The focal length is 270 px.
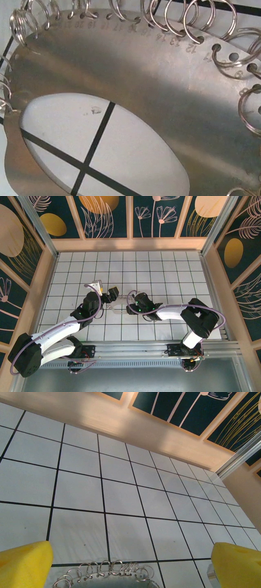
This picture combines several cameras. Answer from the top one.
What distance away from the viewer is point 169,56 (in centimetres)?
13.6

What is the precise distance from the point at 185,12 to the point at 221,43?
0.027 m

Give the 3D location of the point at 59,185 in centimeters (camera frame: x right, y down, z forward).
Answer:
(-3.8, 4.7, 14.6)

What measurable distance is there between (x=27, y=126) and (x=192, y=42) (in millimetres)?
109

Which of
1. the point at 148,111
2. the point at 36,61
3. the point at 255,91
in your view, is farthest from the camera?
the point at 36,61

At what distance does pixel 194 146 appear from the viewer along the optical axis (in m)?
0.115

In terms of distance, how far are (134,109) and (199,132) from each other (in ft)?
0.117

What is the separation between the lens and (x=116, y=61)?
0.494 feet

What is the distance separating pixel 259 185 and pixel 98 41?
0.114 m

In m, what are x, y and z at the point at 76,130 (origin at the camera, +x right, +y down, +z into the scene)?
(-0.029, 0.018, 0.151)

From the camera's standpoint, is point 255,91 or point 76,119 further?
point 76,119

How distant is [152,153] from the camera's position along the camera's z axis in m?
0.125

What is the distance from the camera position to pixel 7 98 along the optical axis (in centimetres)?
18.5

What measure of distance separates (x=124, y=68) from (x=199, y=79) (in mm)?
43

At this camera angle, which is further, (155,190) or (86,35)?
(86,35)

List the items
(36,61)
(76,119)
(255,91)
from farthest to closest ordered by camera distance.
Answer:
1. (36,61)
2. (76,119)
3. (255,91)

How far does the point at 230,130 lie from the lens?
10.9 cm

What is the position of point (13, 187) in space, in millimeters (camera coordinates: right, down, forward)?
(-67, 52, 161)

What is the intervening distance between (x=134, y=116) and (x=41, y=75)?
72 millimetres

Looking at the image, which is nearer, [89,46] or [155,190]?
[155,190]

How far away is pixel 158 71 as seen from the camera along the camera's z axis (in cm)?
13.6

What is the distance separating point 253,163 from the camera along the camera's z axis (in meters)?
0.101

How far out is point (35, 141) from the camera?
164 mm
